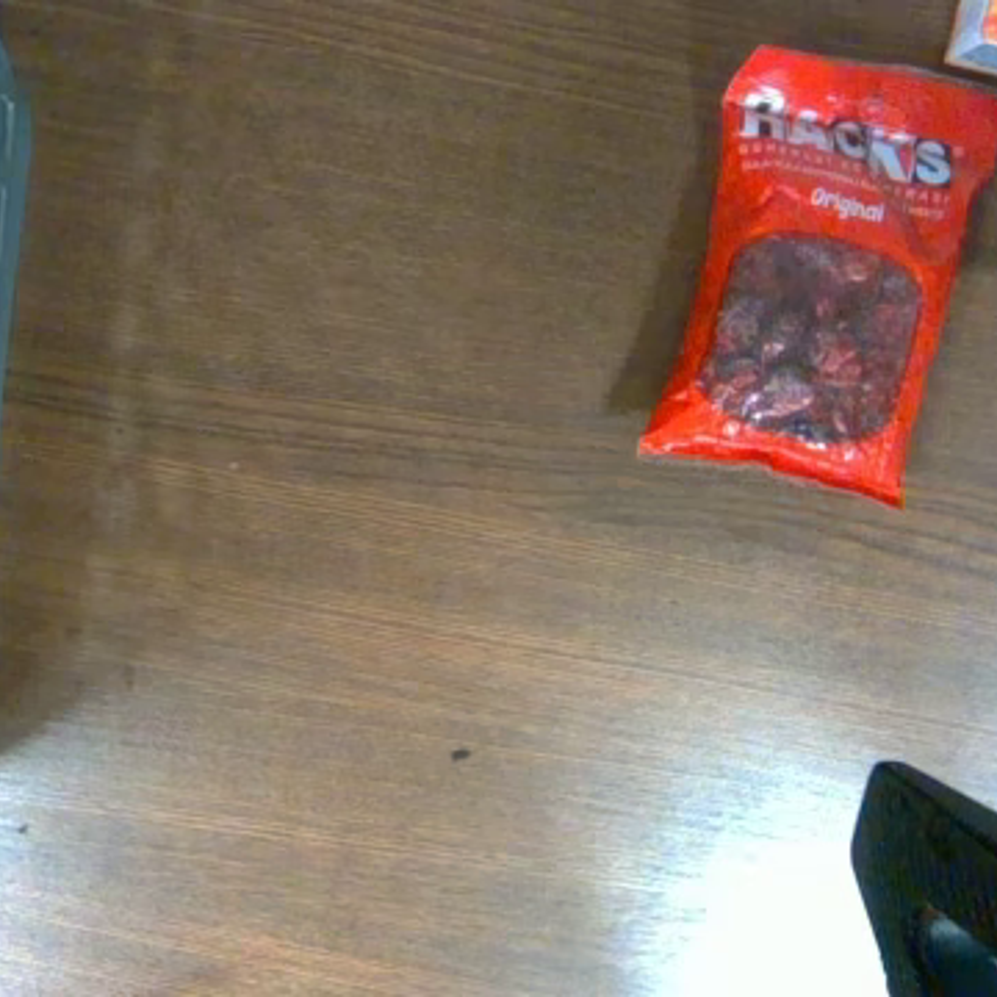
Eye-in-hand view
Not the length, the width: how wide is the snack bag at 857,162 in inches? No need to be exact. 4
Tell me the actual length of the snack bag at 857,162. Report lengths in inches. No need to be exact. 6
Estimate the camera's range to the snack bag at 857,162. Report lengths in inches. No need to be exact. 14
